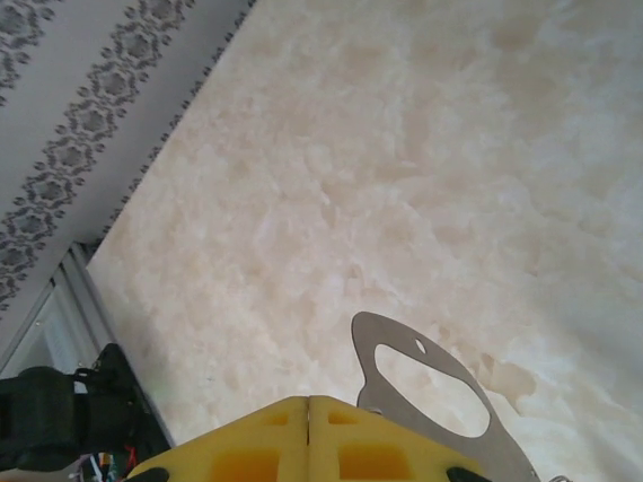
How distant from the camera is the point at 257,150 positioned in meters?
0.51

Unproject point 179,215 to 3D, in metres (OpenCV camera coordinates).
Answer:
(-0.179, -0.033, 0.555)

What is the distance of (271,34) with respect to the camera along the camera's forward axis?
55.2cm

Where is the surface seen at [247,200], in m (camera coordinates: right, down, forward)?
(-0.083, -0.045, 0.495)

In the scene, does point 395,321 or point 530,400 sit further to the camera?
point 395,321

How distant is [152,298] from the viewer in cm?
54.0

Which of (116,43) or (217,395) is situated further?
(116,43)

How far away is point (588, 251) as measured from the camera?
30.2cm

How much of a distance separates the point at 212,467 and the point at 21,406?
16.60 inches

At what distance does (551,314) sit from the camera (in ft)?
1.00

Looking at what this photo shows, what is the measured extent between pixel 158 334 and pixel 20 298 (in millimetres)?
323

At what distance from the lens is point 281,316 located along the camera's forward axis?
0.43 meters

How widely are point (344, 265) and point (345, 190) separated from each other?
74 mm

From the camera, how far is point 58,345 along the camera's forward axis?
628 mm

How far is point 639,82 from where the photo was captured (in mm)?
314

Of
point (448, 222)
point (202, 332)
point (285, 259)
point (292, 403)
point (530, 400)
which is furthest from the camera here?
point (202, 332)

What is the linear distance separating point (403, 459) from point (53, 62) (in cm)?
64.1

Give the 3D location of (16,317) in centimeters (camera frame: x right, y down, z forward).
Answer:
(-49.0, 12.3, 68.8)

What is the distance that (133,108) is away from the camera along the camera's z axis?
0.64 m

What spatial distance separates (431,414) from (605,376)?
116 millimetres

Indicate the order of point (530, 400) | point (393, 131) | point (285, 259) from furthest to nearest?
point (285, 259)
point (393, 131)
point (530, 400)

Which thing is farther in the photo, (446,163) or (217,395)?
(217,395)

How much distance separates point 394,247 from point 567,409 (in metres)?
0.17
